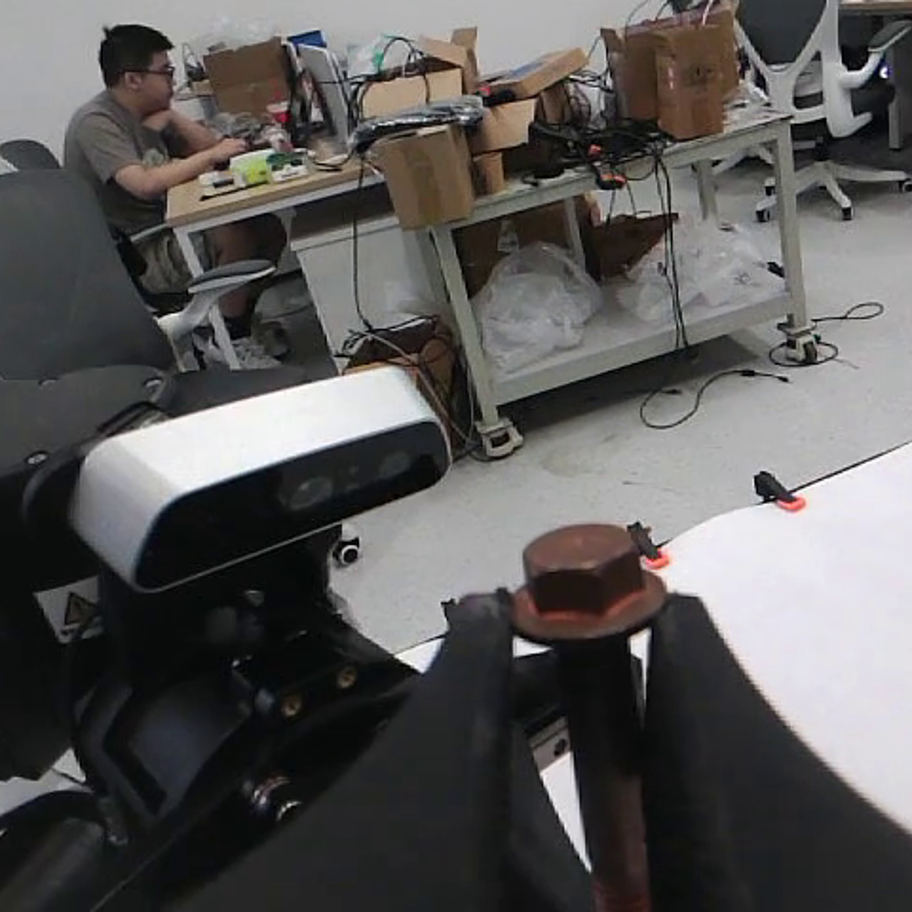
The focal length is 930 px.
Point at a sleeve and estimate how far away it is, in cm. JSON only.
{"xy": [107, 147], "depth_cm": 280.7}
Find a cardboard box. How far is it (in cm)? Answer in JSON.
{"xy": [424, 166], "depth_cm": 209.8}
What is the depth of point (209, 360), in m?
2.56
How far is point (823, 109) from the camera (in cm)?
355.2
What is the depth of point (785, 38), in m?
3.35
